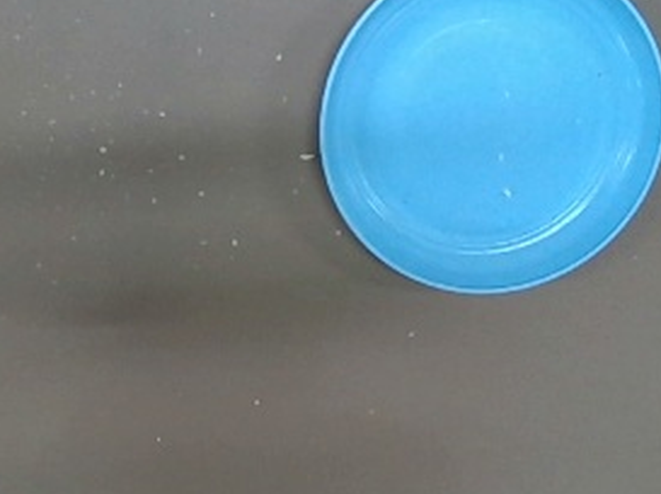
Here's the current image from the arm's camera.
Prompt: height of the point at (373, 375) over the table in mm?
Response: It's 0 mm up.

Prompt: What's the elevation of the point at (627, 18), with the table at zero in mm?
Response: Its height is 22 mm.

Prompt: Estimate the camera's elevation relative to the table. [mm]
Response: The camera is at 544 mm.

